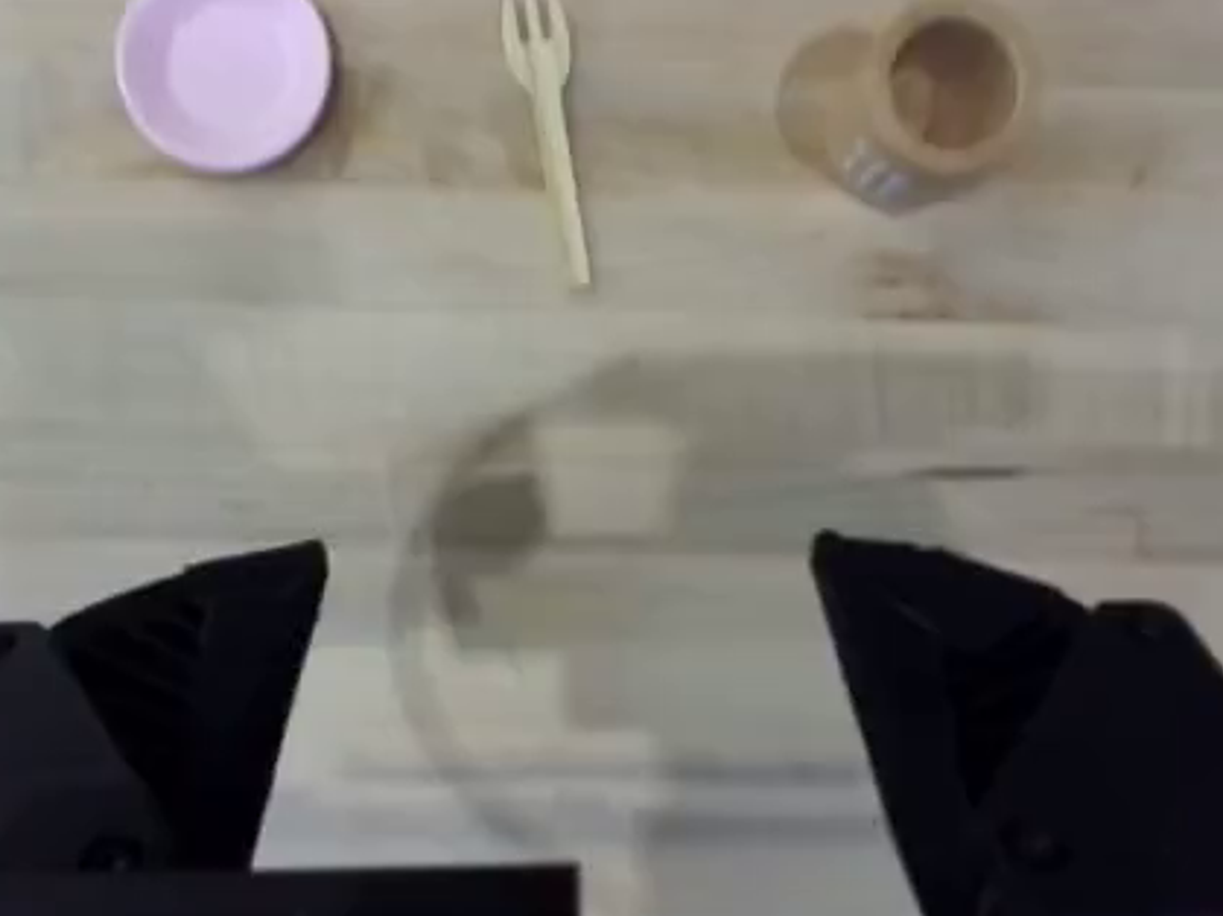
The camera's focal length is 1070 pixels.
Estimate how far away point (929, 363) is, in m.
0.413
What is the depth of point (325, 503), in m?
0.411
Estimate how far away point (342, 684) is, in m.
0.411
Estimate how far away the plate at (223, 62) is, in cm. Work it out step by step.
True span ~ 8.1 cm
Opposite edges: (115, 71), (334, 71)
Span in the image = 334 - 115 = 219 px
Depth = focal length * true span / span in the image = 1070 * 8.1 / 219 = 39.6 cm
